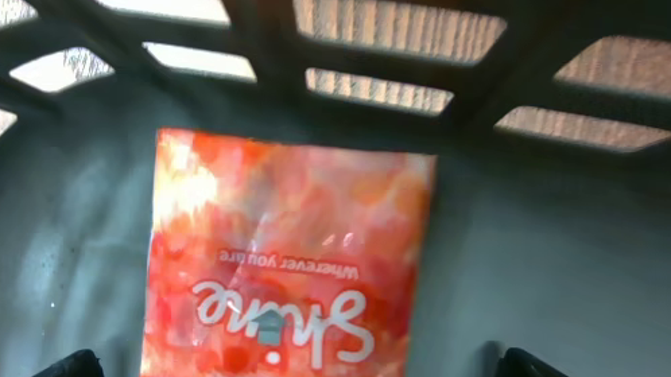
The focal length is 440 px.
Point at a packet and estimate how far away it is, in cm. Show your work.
Pixel: (290, 222)
Edges: (147, 292), (408, 314)
Span in pixels = sqrt((408 - 147)**2 + (314 - 292)**2) = 262 px
Physical span ~ 4.7 cm
Depth = focal length * physical span / span in pixels = 440 * 4.7 / 262 = 7.9 cm
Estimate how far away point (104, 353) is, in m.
0.114
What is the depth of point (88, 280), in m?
0.114
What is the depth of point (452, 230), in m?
0.100
